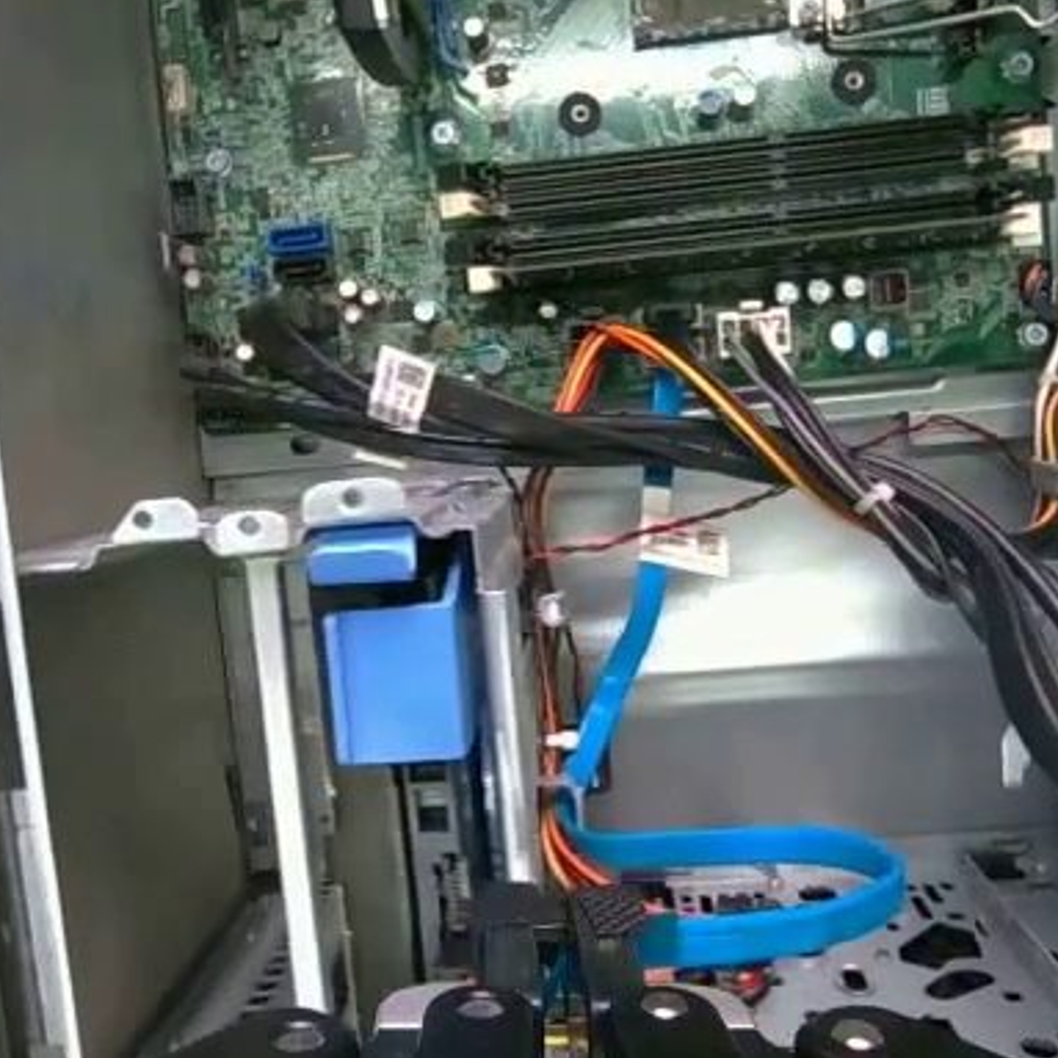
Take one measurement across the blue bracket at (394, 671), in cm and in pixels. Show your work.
True size ≈ 4.0 cm
Endpoints: (388, 525), (399, 762)
Size in pixels = √((399 - 388)² + (762 - 525)²) = 237 px
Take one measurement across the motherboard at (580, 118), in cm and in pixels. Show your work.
True size ≈ 24.2 cm
Endpoints: (167, 118), (1042, 118)
Size in pixels = 1042 - 167 = 875 px
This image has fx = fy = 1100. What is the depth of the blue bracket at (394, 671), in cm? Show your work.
Distance from the camera = focal length × true size / size in pixels = 1100 × 4.0 / 237 = 18.6 cm
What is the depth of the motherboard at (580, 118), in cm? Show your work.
Distance from the camera = focal length × true size / size in pixels = 1100 × 24.2 / 875 = 30.4 cm
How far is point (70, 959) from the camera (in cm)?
18.4
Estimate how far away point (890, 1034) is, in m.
0.108
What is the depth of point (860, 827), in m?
0.336
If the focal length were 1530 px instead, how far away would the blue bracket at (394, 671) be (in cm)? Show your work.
Distance from the camera = focal length × true size / size in pixels = 1530 × 4.0 / 237 = 25.8 cm
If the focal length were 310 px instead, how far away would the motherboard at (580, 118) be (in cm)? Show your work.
Distance from the camera = focal length × true size / size in pixels = 310 × 24.2 / 875 = 8.6 cm
